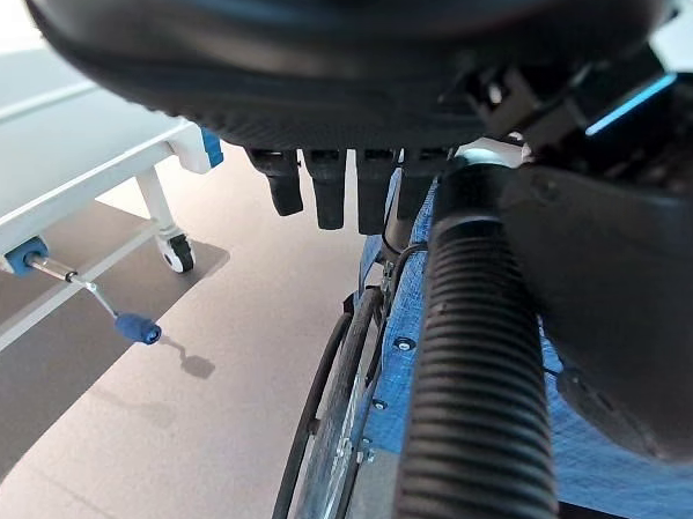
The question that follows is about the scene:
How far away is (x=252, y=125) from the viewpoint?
0.07 meters

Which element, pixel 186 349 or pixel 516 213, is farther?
pixel 186 349

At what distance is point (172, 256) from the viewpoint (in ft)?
2.91

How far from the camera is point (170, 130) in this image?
59.2cm

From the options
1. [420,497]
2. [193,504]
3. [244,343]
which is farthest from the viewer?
[244,343]

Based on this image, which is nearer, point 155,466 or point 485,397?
point 485,397

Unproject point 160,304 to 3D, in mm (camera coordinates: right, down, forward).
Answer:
(-471, 114, 912)

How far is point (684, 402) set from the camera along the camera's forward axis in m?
0.05

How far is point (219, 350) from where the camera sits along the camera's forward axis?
2.702 feet

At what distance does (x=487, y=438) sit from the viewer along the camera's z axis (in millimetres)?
43

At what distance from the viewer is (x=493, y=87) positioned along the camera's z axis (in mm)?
53

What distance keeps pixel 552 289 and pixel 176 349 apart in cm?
89.4

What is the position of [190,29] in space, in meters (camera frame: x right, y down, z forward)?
(-0.021, -0.030, 0.048)

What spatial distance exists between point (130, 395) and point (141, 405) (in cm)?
3.6

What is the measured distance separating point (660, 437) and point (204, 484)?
0.75 m

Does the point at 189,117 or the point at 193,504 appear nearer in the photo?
the point at 189,117

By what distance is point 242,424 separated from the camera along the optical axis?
2.319ft

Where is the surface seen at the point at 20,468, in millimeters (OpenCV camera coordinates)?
(-577, 371, 629)

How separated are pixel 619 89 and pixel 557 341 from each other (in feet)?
0.15

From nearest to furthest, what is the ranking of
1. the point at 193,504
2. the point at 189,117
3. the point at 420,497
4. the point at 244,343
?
the point at 420,497 → the point at 189,117 → the point at 193,504 → the point at 244,343

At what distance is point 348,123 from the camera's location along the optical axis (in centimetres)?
6.5

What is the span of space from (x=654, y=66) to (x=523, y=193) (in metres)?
0.02

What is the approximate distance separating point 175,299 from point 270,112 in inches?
38.21
